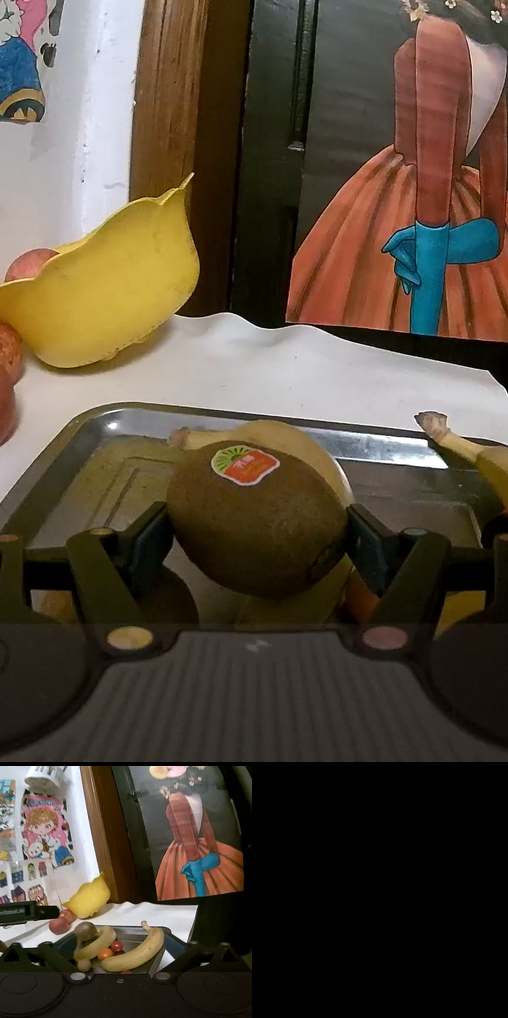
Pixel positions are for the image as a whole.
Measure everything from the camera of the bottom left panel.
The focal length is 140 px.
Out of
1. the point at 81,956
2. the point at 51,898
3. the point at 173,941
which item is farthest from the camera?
the point at 51,898

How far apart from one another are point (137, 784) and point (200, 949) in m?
0.94

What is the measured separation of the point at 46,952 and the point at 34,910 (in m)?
0.08

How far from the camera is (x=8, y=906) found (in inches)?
4.32

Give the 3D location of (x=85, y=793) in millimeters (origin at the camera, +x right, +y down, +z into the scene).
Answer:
(-208, -519, 611)

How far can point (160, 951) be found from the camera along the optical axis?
249 mm

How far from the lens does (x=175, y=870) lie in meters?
0.80

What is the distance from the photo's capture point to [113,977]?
0.174 feet

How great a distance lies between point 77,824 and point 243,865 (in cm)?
98.9

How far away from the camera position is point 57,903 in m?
0.56

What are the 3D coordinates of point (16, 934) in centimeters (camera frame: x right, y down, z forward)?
(-38.1, 14.5, 38.5)

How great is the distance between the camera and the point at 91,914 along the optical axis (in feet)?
1.75

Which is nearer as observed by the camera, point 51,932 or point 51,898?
point 51,932

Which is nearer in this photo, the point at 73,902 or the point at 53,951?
the point at 53,951

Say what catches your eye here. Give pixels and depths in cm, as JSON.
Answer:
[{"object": "red cherry tomato", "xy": [117, 945], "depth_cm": 30.1}, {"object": "brown kiwi", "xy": [85, 931], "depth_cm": 34.1}, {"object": "metal tray", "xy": [128, 934], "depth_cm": 36.2}, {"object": "small pale round fruit", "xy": [83, 965], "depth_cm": 24.5}]

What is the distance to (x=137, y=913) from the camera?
20.36 inches

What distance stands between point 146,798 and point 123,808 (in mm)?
154

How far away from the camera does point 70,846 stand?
2.067 feet
